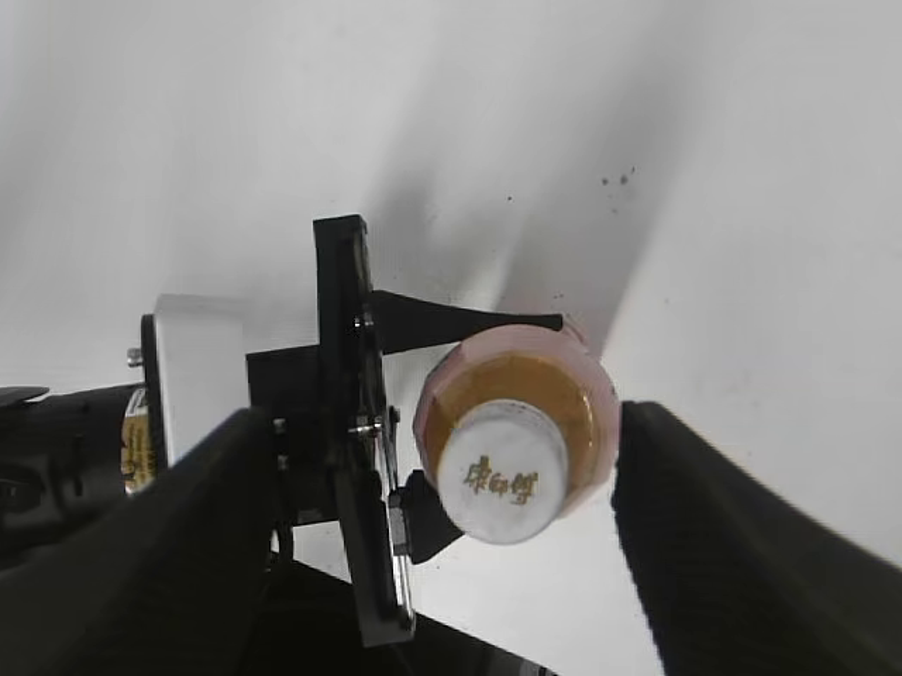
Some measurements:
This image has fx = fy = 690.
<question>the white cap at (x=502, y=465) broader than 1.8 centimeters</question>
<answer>yep</answer>
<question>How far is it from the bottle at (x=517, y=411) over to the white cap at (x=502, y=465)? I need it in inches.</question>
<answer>I'd say 0.6 inches.</answer>
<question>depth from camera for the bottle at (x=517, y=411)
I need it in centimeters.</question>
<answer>16.1 centimeters.</answer>
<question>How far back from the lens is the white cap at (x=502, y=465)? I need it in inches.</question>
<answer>I'd say 6.0 inches.</answer>
